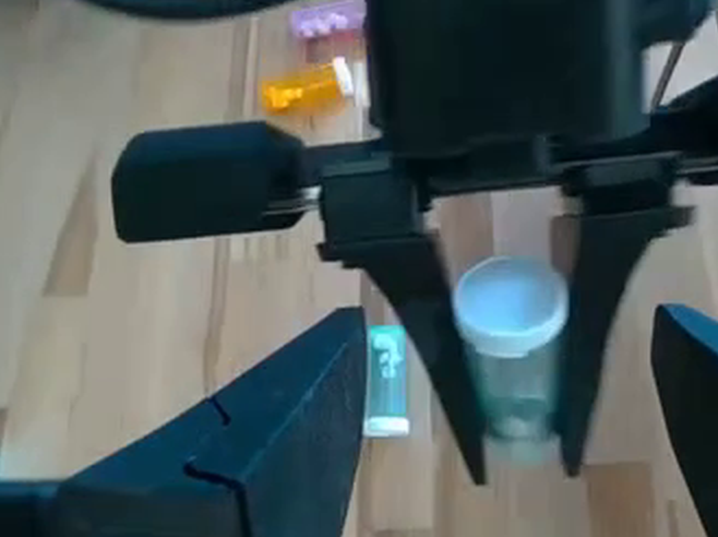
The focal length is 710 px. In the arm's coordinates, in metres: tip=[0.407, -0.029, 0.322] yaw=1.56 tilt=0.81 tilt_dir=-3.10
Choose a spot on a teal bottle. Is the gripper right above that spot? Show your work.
Teal bottle: at (507, 343)
Spot straight below the gripper: (513, 433)
Offset right in the picture ≈ -0.001 m
Offset up in the picture ≈ 0.018 m
Picture right, in the arm's axes = (cos(yaw), sin(yaw)) = (cos(1.56), sin(1.56)) = (0.011, 1.000)
Picture up, in the arm's axes = (-sin(yaw), cos(yaw)) = (-1.000, 0.011)
Move = offset right * picture right + offset up * picture up = -0.001 * (0.011, 1.000) + 0.018 * (-1.000, 0.011) = (-0.018, -0.001) m
Target = tip + move = (0.407, -0.029) + (-0.018, -0.001) = (0.389, -0.030) m
Length of the move = sqrt((-0.018)^2 + (-0.001)^2) = 0.018 m
Lined up (within 0.02 m)? 0.018 < 0.02, so yes
